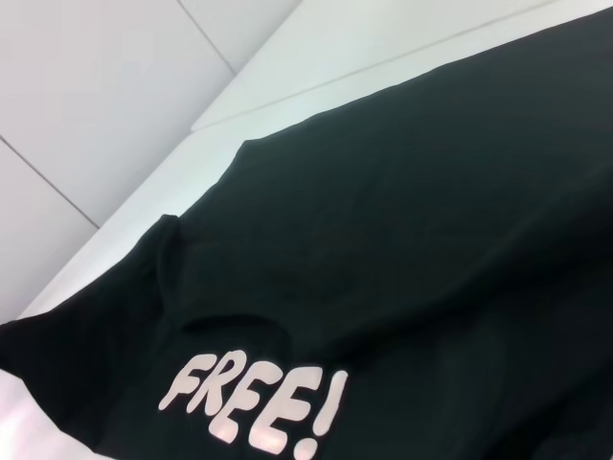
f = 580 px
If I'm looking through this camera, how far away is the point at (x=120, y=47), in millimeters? roughly 990 mm
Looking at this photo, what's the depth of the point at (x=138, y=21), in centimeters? roughly 100.7 cm
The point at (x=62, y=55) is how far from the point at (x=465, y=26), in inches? roughly 25.6 in
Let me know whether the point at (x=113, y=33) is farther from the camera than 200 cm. no
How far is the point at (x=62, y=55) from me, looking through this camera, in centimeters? roughly 93.3 cm
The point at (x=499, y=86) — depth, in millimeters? roughly 436 mm
